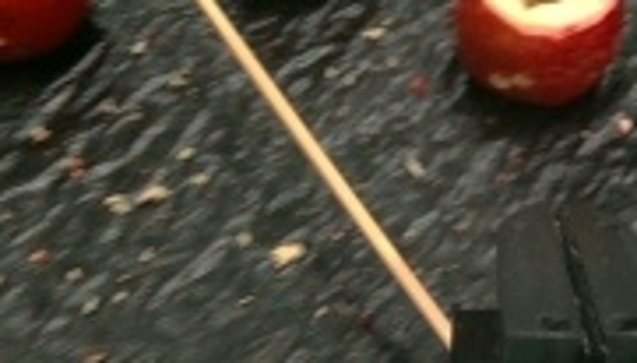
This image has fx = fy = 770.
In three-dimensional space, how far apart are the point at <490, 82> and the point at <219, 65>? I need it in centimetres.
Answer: 5.1 cm.
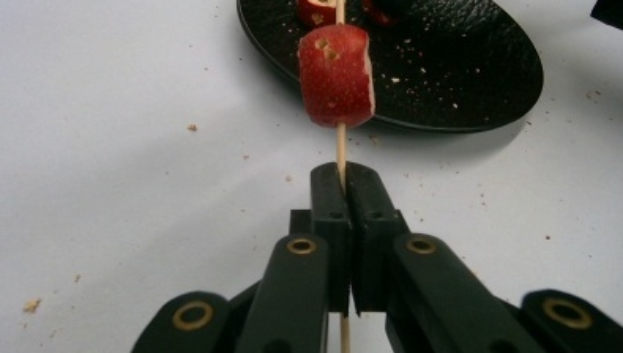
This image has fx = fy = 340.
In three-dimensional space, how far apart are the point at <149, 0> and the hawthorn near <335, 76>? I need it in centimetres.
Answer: 20.9 cm.
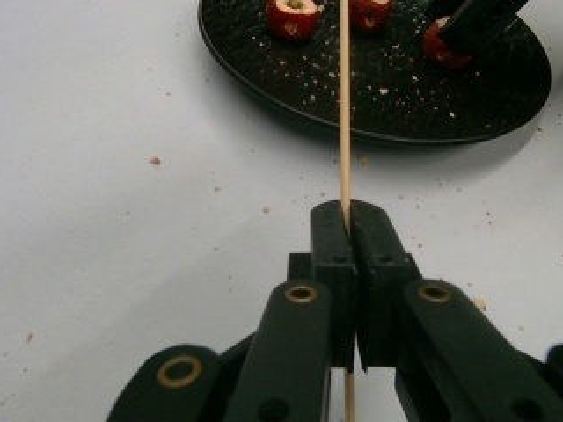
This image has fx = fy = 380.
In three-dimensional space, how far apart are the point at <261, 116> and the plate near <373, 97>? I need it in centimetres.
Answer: 6.1 cm.
